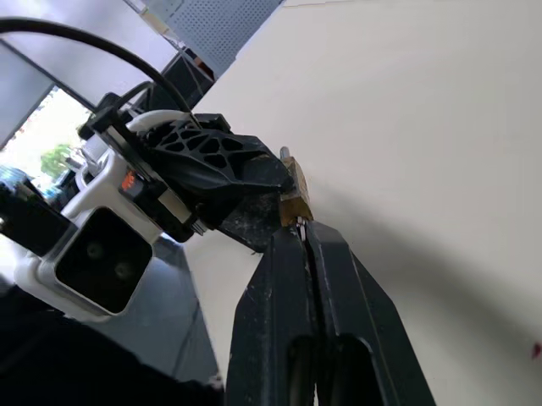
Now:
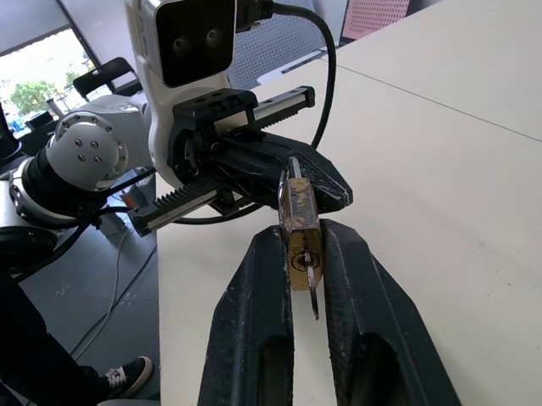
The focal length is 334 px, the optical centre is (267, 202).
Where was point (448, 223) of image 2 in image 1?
[471, 118]
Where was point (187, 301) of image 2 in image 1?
[234, 295]
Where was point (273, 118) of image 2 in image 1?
moved
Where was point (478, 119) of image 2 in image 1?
out of view
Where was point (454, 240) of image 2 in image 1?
[484, 133]
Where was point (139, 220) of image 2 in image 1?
moved
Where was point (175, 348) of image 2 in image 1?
hidden
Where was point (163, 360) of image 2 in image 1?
hidden
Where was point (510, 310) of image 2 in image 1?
out of view
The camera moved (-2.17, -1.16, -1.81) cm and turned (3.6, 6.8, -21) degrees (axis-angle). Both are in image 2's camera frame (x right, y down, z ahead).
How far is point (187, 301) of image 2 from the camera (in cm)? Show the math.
In image 1: (234, 295)
Lens distortion: small
Without the rotation = (234, 295) rotated by (-3.6, -6.8, 21) degrees = (156, 294)
Parallax in x = 156 - 187 = -31 px
Pixels from centre = 156 - 267 = -111 px
Depth = (focal length * move right - pixels from centre * move ahead) / parallax = (334 * (-2.17) - (-111) * (-1.81)) / (-31) = (-724.78 - 200.91) / (-31) = -925.69 / (-31) = 29.9 cm
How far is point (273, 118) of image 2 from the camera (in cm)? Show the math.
In image 1: it moved, so can't triangulate
Depth ≈ 19.0 cm
